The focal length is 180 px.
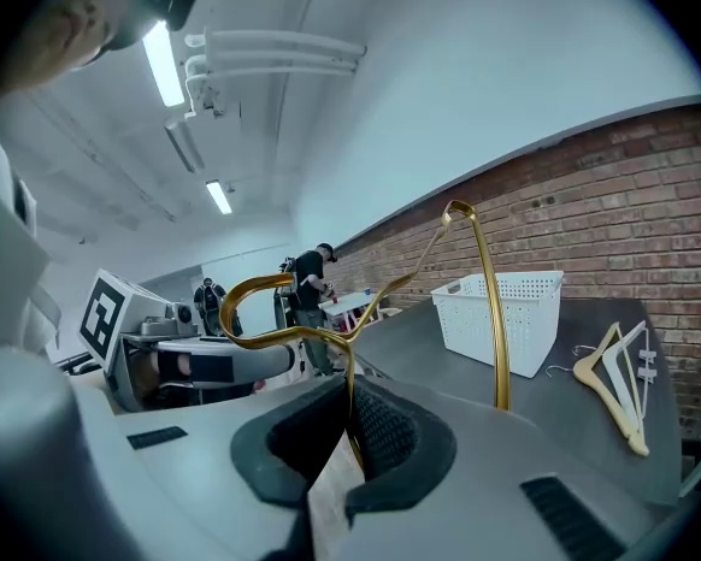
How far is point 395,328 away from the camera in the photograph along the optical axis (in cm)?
90.7

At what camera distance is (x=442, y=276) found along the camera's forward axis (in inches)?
47.15

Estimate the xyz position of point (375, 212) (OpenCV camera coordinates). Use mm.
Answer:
(209, -579, 1491)

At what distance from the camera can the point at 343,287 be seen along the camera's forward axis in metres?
2.899

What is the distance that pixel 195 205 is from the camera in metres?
2.884

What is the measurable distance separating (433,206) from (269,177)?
10.014 ft

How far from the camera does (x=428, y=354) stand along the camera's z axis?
0.583m

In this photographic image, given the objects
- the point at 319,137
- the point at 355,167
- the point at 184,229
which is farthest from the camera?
the point at 184,229

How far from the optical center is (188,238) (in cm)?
327.3

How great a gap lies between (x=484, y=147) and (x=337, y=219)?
5.626 ft

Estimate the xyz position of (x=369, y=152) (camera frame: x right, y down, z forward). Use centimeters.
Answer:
(15.1, -104.4, 130.9)

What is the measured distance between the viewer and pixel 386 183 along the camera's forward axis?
1267 millimetres

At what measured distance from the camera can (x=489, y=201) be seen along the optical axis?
2.569ft

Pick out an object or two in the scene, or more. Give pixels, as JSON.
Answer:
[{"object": "white perforated basket", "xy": [534, 312]}, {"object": "gold metal hanger", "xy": [499, 348]}]

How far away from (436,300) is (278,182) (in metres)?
3.685

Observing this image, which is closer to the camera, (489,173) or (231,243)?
(489,173)

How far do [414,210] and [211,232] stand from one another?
430.7 centimetres

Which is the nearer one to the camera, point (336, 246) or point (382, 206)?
point (382, 206)
